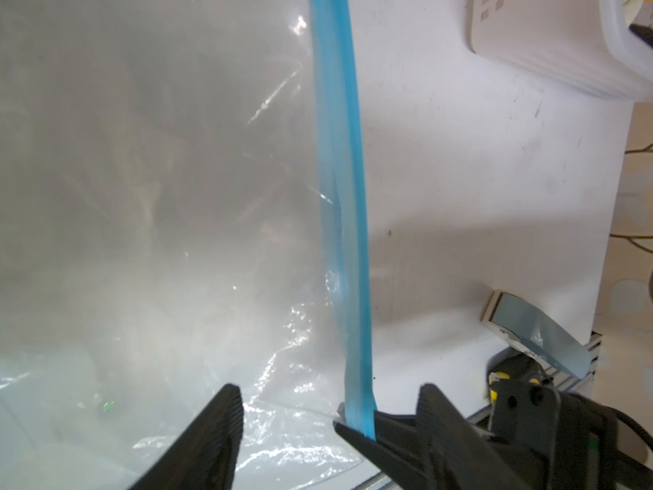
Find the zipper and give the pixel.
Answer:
[343, 212]

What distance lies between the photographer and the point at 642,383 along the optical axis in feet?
1.576

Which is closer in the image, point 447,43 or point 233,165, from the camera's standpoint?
point 233,165

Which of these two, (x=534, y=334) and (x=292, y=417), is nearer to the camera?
(x=292, y=417)

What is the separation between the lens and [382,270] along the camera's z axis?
227mm

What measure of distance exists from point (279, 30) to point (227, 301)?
154mm

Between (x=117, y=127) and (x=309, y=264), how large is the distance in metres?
0.126

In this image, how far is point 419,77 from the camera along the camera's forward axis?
0.213 metres

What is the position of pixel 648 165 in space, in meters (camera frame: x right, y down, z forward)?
(0.552, -0.127, 0.455)

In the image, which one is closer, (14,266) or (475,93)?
(14,266)

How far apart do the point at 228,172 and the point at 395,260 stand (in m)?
0.147

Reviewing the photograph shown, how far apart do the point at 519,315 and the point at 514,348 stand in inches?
3.82

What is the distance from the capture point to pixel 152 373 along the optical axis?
0.514ft

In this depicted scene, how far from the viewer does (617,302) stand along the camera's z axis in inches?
19.69

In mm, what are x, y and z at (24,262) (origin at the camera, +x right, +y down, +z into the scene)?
(-135, 7, 125)

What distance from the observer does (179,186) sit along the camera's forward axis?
0.148 metres

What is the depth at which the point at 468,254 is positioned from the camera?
0.280 meters

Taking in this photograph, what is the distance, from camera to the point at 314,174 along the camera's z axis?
184mm
